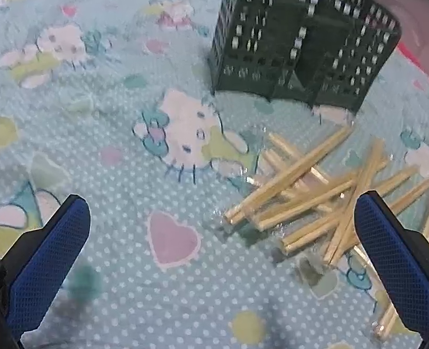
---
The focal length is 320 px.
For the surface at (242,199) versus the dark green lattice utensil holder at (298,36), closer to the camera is the surface at (242,199).
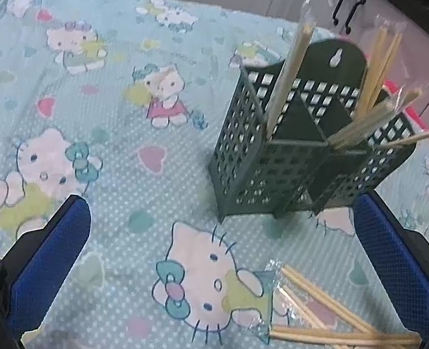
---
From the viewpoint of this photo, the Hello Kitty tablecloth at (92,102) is 343mm away.
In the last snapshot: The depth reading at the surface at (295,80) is 276mm.
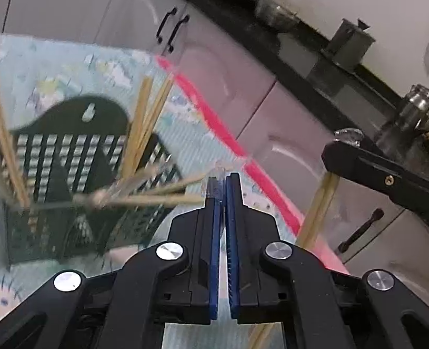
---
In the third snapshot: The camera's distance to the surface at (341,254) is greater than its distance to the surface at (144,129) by 315mm.
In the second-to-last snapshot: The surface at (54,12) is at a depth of 426mm.
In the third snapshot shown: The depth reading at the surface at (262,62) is 689mm.
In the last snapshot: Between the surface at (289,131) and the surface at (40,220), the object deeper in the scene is the surface at (289,131).
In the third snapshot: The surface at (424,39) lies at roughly 870mm from the camera.
